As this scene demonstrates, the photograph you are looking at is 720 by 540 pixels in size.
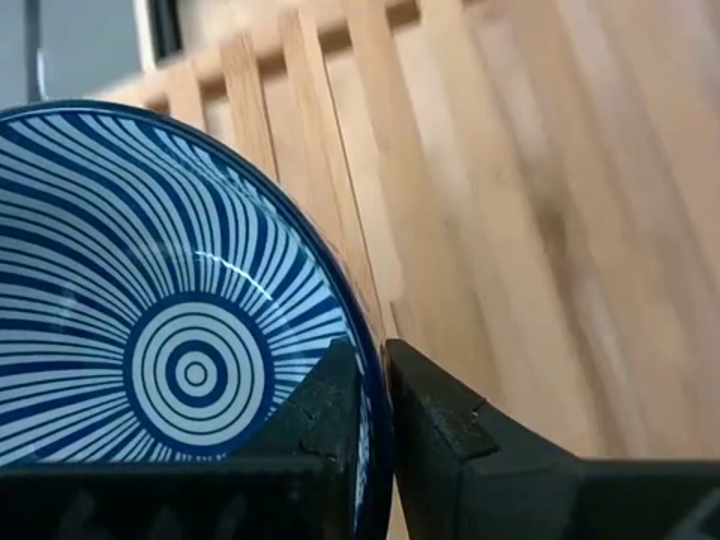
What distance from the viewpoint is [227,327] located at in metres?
0.14

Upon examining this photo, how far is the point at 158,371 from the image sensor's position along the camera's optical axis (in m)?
0.14

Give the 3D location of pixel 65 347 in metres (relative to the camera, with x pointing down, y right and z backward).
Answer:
(0.023, -0.089, -0.139)

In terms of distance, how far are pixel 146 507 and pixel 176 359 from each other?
0.11 meters

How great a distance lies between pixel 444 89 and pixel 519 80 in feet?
0.08

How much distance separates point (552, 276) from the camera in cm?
15.3

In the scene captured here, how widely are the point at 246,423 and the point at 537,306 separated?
0.305 feet

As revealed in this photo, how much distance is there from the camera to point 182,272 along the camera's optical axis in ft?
0.45

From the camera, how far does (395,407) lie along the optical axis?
8.4cm

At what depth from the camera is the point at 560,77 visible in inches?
6.46

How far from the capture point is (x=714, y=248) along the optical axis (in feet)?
0.48

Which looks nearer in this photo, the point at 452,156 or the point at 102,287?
the point at 102,287

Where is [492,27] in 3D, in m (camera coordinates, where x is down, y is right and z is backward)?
(-0.084, 0.045, -0.171)

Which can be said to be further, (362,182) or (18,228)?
(362,182)

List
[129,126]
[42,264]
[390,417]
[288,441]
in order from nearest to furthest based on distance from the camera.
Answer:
[288,441]
[390,417]
[129,126]
[42,264]

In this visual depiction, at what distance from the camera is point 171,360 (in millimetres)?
139

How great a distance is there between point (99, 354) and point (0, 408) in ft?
0.10

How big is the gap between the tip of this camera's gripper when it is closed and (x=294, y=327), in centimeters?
2.8

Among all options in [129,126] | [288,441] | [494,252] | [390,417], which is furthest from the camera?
[494,252]

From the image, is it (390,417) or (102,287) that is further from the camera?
(102,287)

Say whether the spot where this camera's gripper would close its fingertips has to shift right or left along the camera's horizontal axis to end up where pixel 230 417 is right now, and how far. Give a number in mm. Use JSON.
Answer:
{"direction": "left", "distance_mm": 40}

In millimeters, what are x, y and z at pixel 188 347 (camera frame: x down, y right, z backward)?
(23, -50, -139)

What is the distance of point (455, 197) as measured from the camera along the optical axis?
16.3cm

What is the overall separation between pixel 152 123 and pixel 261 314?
5.6 centimetres

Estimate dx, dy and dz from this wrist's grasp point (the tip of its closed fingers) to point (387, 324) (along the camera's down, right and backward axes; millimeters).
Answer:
(-2, 6, -51)

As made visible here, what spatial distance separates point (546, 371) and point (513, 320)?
0.69 inches

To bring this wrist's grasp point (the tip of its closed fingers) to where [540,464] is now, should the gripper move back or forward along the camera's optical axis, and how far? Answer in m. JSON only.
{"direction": "back", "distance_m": 0.053}
